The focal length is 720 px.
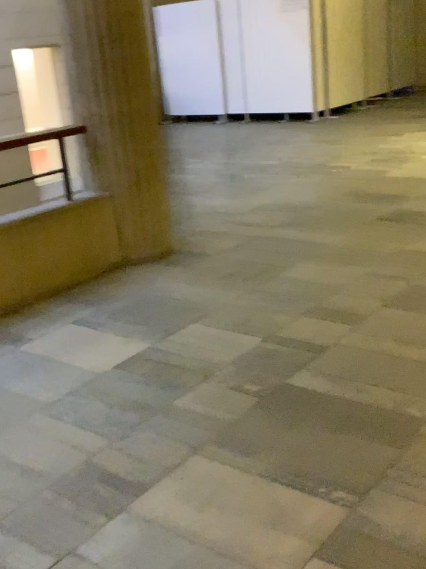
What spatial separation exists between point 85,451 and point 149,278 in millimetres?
1891

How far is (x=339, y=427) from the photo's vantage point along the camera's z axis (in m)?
2.63

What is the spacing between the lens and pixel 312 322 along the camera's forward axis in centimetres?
356

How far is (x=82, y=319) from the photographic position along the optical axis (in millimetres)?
3894

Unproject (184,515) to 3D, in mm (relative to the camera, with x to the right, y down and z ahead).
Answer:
(-88, 698, 2238)

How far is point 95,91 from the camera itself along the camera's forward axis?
4.38 metres

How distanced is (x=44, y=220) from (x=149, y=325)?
1039mm

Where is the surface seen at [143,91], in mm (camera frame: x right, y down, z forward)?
(-442, -1222, 4517)

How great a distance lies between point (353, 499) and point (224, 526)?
0.40 m

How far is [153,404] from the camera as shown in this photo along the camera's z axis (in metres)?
2.93

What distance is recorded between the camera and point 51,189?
4567 mm

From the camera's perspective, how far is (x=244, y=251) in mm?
4709

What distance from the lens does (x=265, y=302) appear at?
12.7 ft

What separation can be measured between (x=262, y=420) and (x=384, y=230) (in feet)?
8.20

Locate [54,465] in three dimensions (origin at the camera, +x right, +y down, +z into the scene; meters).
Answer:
(-0.55, 0.63, 2.56)

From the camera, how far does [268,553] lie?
2.05 meters

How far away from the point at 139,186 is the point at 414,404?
8.26 feet
